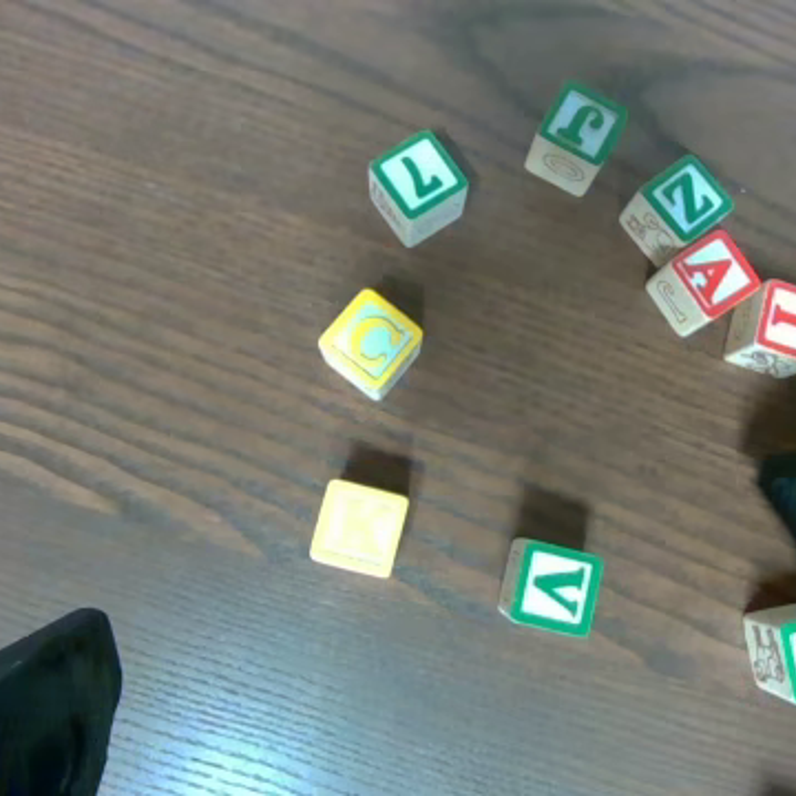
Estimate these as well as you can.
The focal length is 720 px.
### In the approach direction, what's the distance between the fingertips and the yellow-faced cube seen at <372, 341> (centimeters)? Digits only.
18.5

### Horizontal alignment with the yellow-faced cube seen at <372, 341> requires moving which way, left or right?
left

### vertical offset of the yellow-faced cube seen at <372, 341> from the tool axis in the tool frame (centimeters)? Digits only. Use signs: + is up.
-2.9

